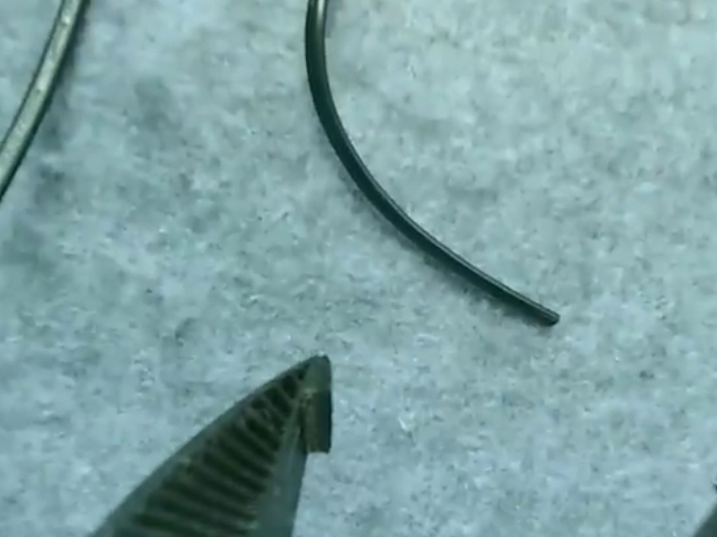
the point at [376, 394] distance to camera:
14.6 centimeters.
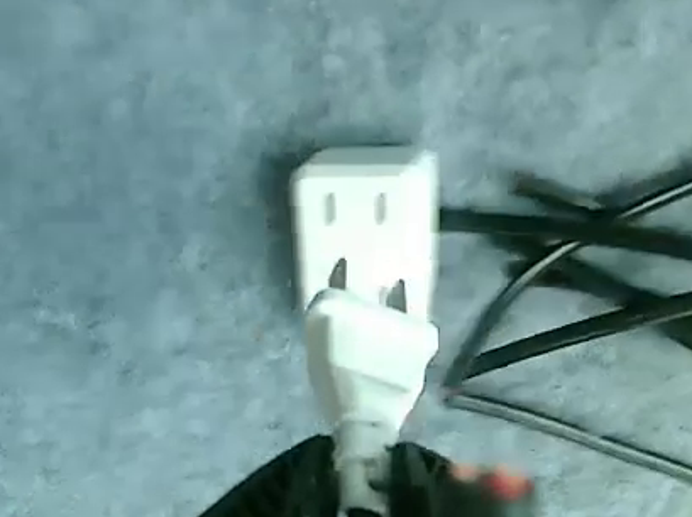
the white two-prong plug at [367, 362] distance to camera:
13.4 centimeters.
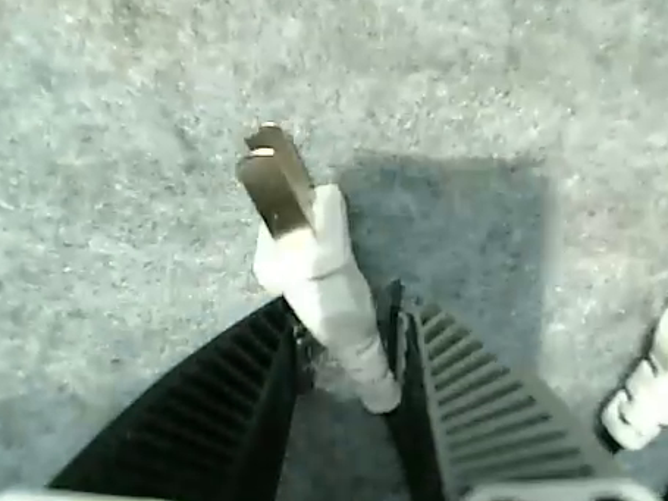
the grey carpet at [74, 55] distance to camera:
9.7 centimeters.
